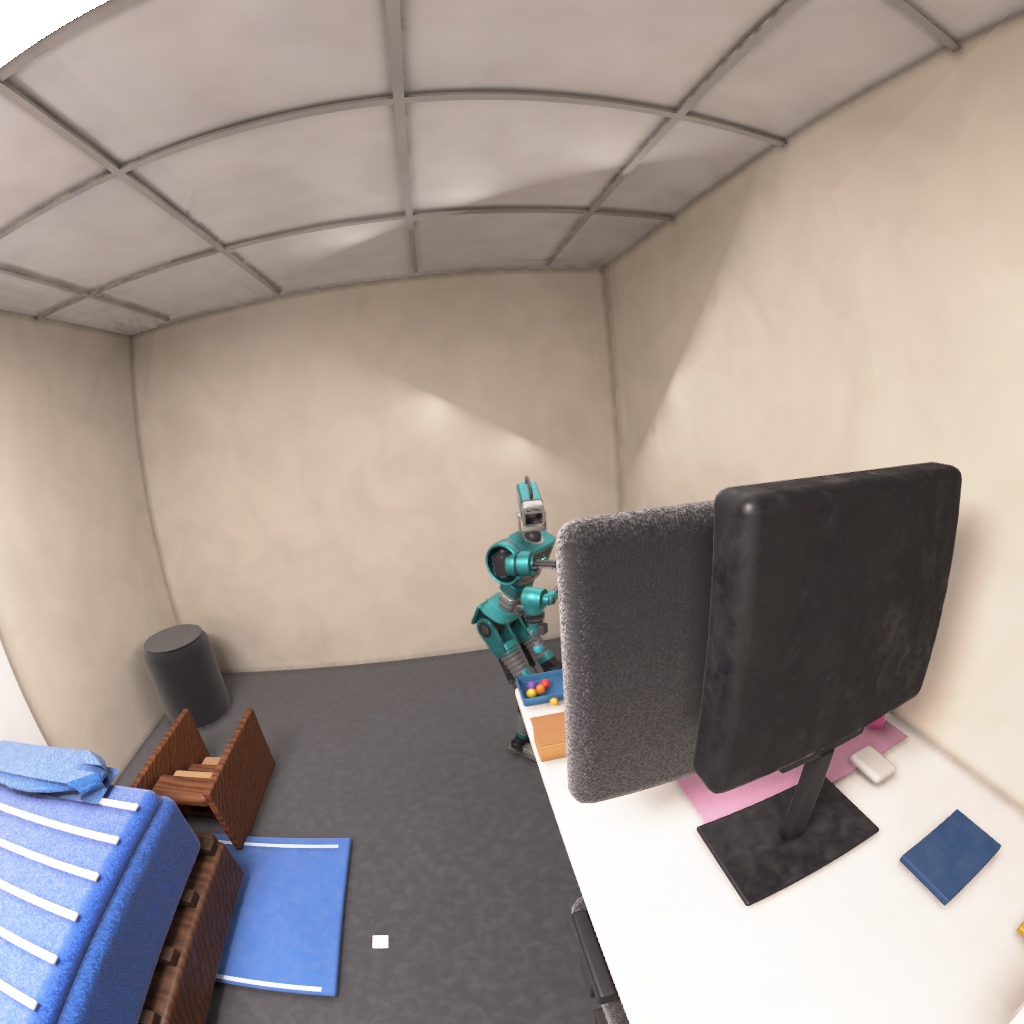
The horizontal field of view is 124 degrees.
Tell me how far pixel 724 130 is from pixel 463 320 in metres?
2.082

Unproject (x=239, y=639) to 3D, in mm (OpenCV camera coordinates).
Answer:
(-2071, 969, 3102)

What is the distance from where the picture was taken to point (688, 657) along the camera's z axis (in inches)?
29.84

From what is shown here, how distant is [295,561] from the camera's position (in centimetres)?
306.5

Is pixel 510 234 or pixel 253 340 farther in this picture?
pixel 253 340

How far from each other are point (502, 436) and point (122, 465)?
106.14 inches

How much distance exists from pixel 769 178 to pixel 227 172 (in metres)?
1.919

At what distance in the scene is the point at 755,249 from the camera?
1.477 m

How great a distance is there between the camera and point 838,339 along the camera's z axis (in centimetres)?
119.5

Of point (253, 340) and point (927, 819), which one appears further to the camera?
point (253, 340)

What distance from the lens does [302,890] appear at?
134.1 centimetres

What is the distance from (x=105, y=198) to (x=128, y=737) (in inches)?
114.01

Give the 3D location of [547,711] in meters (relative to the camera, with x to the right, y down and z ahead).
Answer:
(0.117, 0.655, 1.458)

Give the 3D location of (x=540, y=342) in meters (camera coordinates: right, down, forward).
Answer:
(0.192, -1.139, 3.041)

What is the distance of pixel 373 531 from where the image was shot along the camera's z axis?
3.117m

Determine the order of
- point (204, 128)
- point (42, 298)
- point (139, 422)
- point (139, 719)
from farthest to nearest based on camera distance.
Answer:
point (139, 422), point (139, 719), point (42, 298), point (204, 128)

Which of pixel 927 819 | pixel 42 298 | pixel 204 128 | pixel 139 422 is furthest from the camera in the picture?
pixel 139 422

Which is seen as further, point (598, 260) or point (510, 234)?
point (598, 260)

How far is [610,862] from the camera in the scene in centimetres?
84.1

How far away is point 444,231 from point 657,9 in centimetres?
166.4

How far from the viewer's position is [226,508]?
2.906 meters

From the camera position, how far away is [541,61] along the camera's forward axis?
2.750ft

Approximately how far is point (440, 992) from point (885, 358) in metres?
2.415
